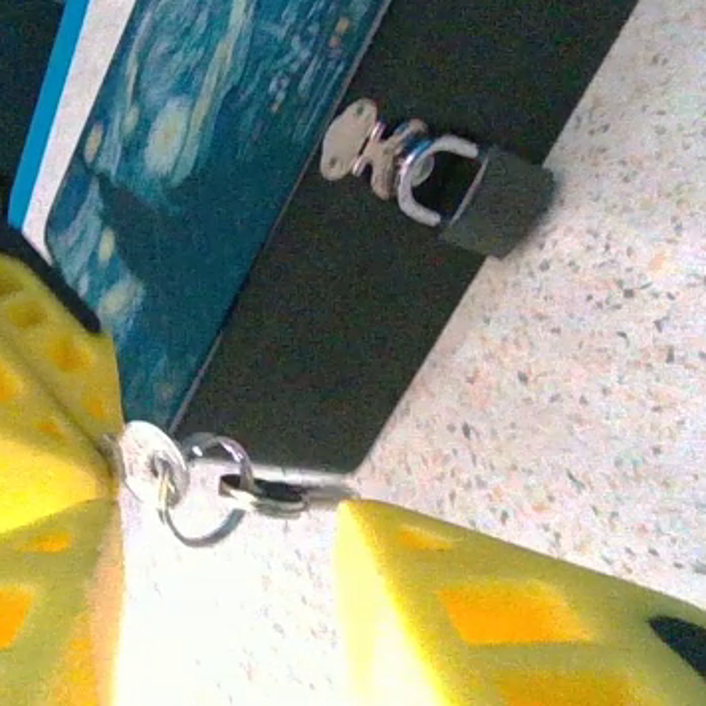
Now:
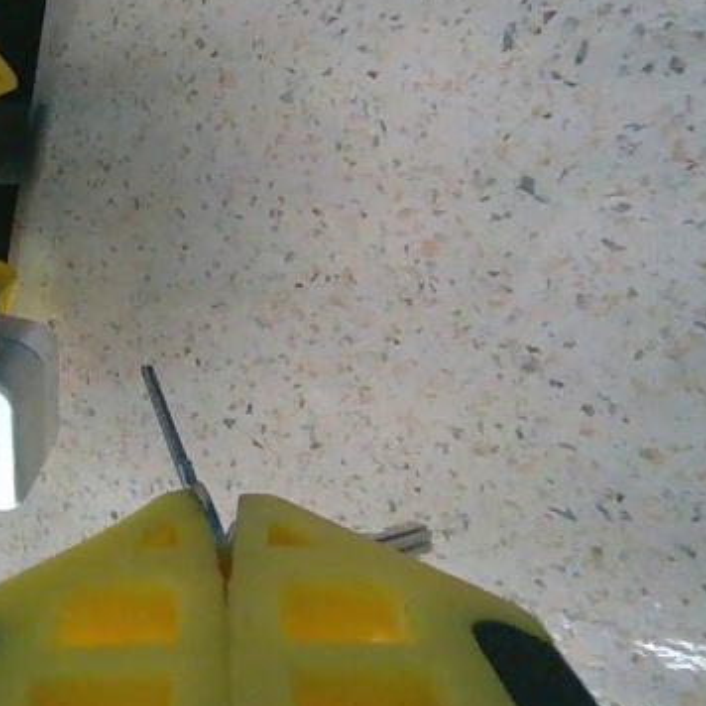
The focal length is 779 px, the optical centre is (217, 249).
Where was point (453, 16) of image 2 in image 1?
out of view
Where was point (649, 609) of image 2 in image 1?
out of view
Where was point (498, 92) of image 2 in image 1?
out of view
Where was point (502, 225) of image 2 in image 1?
out of view
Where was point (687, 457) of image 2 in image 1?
out of view
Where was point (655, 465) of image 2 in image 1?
out of view
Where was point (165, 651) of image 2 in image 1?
on the gripper
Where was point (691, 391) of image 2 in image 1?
out of view
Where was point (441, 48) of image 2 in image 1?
out of view
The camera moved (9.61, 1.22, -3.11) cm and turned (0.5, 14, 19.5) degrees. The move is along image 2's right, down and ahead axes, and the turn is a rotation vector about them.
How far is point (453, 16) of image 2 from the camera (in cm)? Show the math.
In image 1: out of view, so can't triangulate
Depth by eye ≈ 17.4 cm
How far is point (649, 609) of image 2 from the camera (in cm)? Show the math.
In image 1: out of view, so can't triangulate
Depth by eye ≈ 14.7 cm
